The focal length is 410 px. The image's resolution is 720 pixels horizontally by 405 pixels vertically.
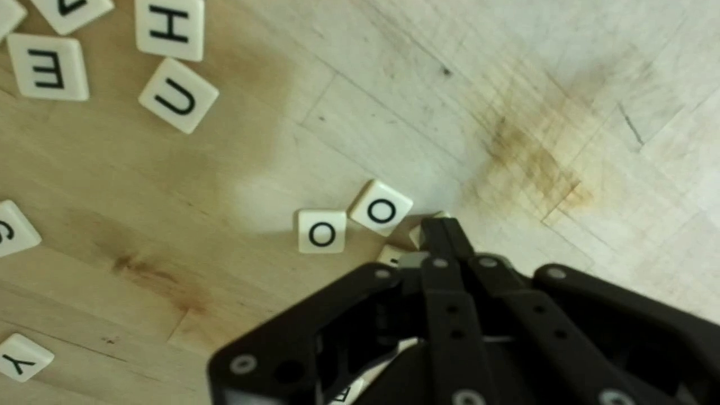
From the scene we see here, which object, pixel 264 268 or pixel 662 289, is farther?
pixel 662 289

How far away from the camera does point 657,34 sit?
5.91 inches

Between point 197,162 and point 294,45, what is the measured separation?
5.4 centimetres

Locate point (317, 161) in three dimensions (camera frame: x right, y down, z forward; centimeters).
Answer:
(-1.7, -1.6, 15.5)

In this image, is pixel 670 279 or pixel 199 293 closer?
pixel 199 293

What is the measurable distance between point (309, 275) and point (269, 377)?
0.309 feet

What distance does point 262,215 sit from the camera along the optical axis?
0.162m

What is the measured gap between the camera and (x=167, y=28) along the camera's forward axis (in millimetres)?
126

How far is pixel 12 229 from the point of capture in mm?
147

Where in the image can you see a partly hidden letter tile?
(414, 234)

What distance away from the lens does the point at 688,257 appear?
20.1 centimetres

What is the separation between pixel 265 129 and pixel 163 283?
0.260 feet

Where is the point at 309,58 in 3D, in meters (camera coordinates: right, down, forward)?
(-0.018, -0.049, 0.139)

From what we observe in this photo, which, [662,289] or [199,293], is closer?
[199,293]

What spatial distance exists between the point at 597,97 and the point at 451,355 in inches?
5.03

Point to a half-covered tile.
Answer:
(388, 255)

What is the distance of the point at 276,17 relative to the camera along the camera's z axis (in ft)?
0.432

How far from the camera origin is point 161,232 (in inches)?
6.30

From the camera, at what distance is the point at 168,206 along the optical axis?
0.156 meters
